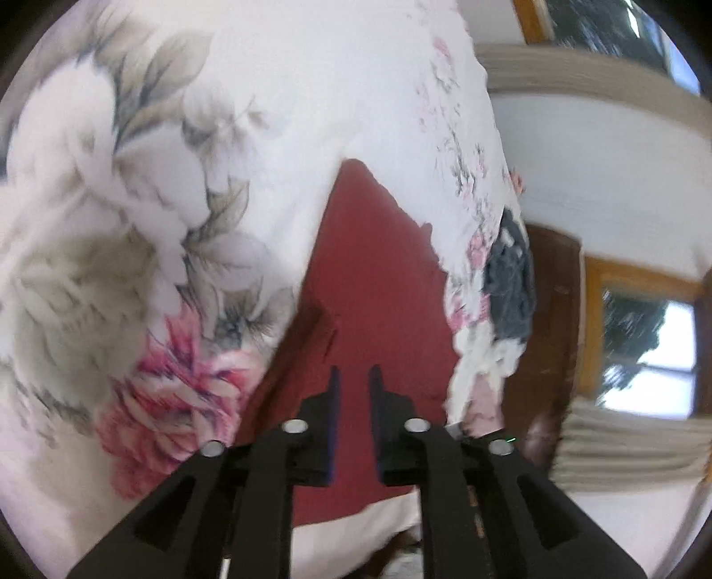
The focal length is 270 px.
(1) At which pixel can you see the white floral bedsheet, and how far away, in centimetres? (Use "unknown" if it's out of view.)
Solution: (187, 187), 9.7 cm
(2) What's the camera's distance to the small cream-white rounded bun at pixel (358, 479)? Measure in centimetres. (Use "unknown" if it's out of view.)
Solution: unknown
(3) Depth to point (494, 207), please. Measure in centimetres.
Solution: 87.7 cm.
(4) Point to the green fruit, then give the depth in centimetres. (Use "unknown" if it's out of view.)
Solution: unknown
